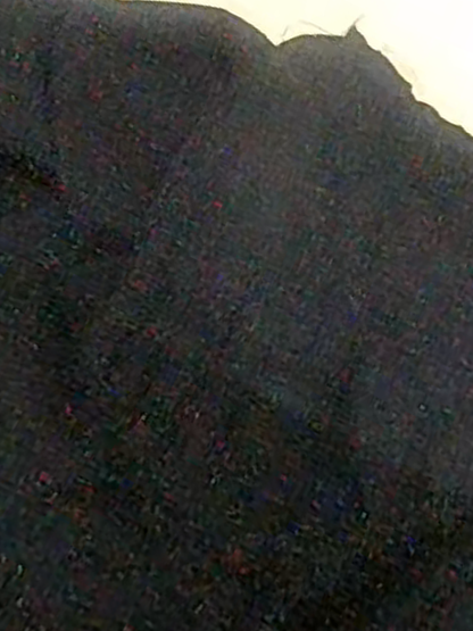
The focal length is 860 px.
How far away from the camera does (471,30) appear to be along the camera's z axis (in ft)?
1.454

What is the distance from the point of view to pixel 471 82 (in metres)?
0.425

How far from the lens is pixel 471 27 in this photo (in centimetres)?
44.3

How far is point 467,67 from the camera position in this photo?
430mm
